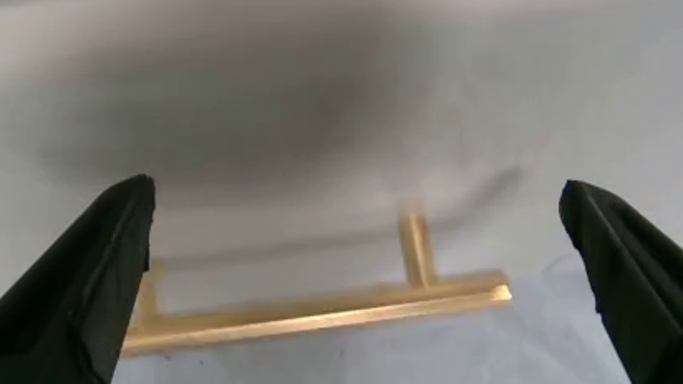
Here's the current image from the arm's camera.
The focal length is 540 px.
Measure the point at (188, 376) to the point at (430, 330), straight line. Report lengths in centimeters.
29.0 centimeters
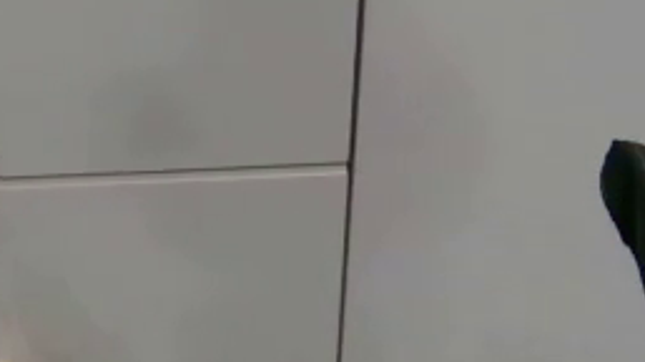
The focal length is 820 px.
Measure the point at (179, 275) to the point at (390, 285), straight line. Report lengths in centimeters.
9.9 centimeters
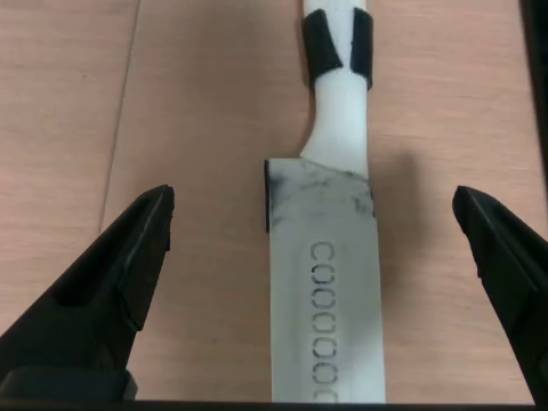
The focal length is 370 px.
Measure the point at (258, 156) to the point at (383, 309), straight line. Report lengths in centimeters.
7.9 centimeters
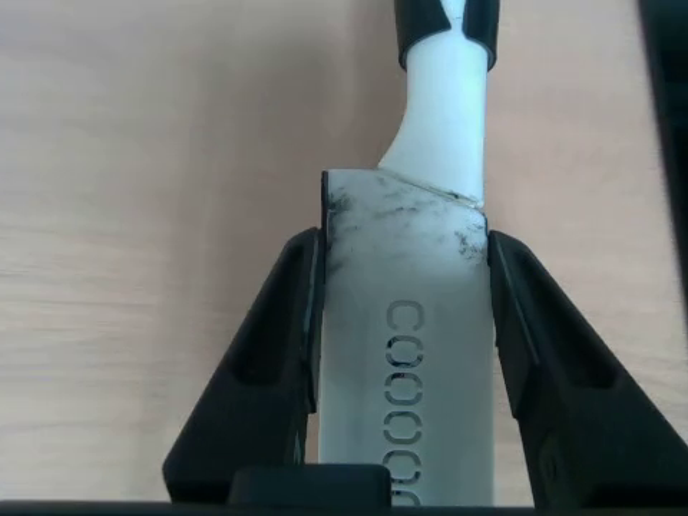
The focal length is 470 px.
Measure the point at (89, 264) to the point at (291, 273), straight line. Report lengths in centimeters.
11.1 centimeters
